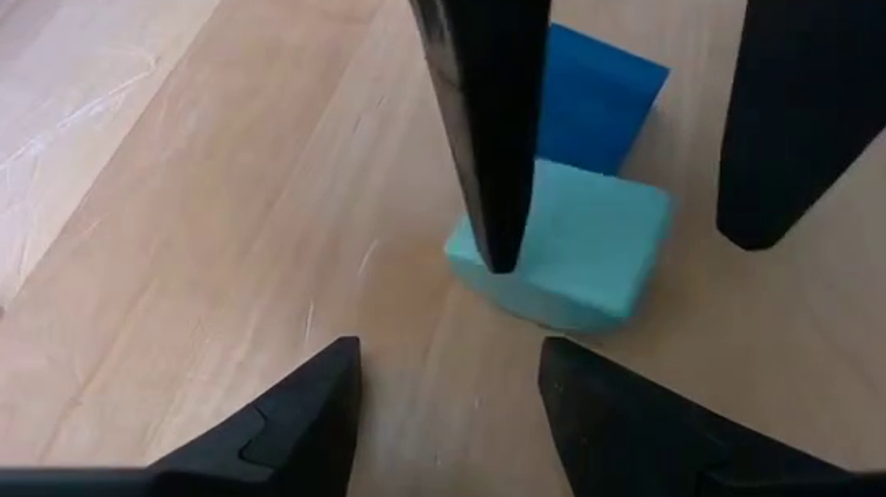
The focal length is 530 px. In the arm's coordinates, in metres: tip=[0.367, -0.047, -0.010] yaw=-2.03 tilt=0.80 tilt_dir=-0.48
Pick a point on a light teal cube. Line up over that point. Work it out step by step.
Light teal cube: at (566, 237)
Where the gripper would land: (447, 369)
Offset right in the image ≈ 0.021 m
Offset up in the image ≈ 0.018 m
Image right, in the arm's axes = (cos(yaw), sin(yaw)) = (cos(-2.03), sin(-2.03)) = (-0.443, -0.896)
Image up, in the arm's axes = (-sin(yaw), cos(yaw)) = (0.896, -0.443)
Move = offset right * image right + offset up * image up = 0.021 * (-0.443, -0.896) + 0.018 * (0.896, -0.443) = (0.007, -0.027) m
Target = tip + move = (0.367, -0.047) + (0.007, -0.027) = (0.374, -0.074) m
Distance to move = sqrt(0.007^2 + (-0.027)^2) = 0.028 m
Lined up before moving (within 0.02 m)? 0.028 >= 0.02, so no
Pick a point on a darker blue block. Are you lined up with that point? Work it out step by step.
Darker blue block: at (589, 91)
Where the gripper would land: (447, 369)
Offset right in the image ≈ 0.031 m
Offset up in the image ≈ 0.054 m
Image right, in the arm's axes = (cos(yaw), sin(yaw)) = (cos(-2.03), sin(-2.03)) = (-0.443, -0.896)
Image up, in the arm's axes = (-sin(yaw), cos(yaw)) = (0.896, -0.443)
Move = offset right * image right + offset up * image up = 0.031 * (-0.443, -0.896) + 0.054 * (0.896, -0.443) = (0.035, -0.052) m
Target = tip + move = (0.367, -0.047) + (0.035, -0.052) = (0.402, -0.099) m
Distance to move = sqrt(0.035^2 + (-0.052)^2) = 0.063 m
Lined up (within 0.02 m)? 0.063 >= 0.02, so no
